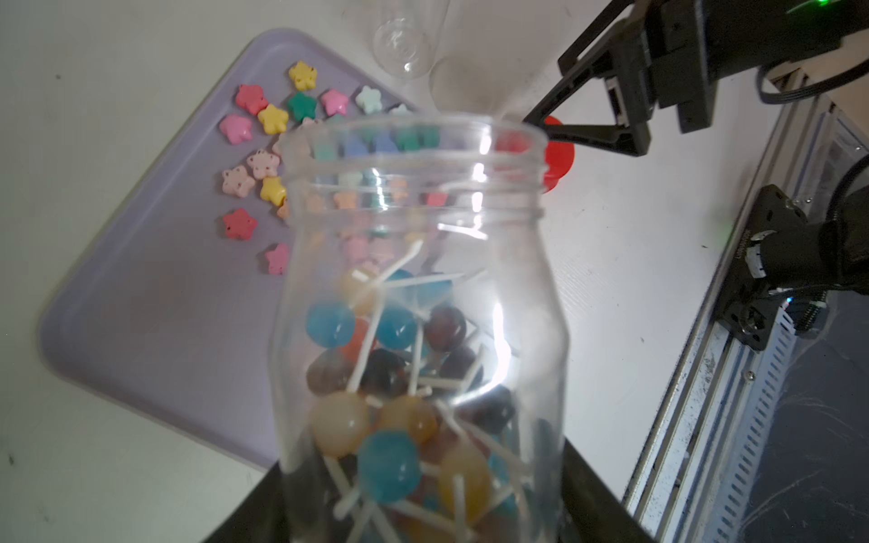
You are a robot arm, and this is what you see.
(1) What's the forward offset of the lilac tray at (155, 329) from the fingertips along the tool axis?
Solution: The gripper's remaining advance to be level with the lilac tray at (155, 329) is 120 millimeters.
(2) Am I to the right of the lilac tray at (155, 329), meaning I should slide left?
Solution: Yes
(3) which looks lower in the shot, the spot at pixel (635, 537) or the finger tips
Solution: In the shot, the spot at pixel (635, 537) appears lower than the finger tips.
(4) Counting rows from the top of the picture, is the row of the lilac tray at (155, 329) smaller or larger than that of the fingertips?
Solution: The row number is smaller for the lilac tray at (155, 329).
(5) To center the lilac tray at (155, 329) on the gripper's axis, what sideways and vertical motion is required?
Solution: The sideways and vertical offset from the gripper's axis to the lilac tray at (155, 329) is 206 millimeters to the left and 50 millimeters down.
